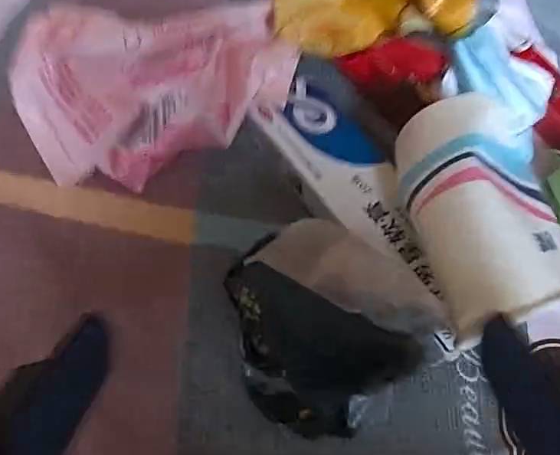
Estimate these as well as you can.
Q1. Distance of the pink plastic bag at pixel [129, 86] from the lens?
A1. approximately 15.2 centimetres

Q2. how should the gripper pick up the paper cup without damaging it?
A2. grip it gently around the sides so the thin paper doesn't get crushed.

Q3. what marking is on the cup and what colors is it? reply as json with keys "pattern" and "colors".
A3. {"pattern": "stripes", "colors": ["light blue", "dark blue", "pink"]}

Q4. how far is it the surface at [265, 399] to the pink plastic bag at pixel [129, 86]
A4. approximately 11.5 centimetres

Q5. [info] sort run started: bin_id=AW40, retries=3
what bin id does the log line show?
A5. the bin id in the log is AW40.

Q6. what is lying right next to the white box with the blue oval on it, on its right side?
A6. a white paper cup

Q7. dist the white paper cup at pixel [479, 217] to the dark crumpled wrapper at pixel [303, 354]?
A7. approximately 6.8 centimetres

